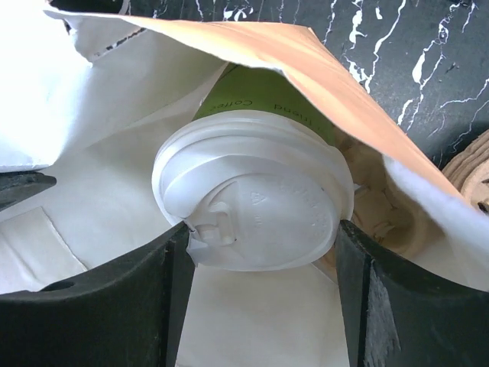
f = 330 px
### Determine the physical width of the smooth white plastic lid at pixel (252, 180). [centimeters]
8.1 cm

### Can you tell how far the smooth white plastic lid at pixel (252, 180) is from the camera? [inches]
5.0 in

